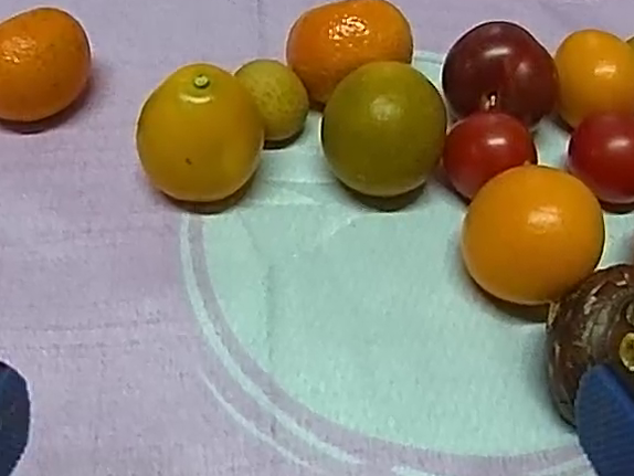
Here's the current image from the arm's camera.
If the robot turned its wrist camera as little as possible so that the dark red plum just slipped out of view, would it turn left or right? Left.
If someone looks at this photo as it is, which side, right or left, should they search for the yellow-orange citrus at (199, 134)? Left.
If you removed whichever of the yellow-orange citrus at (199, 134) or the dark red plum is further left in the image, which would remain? The dark red plum.
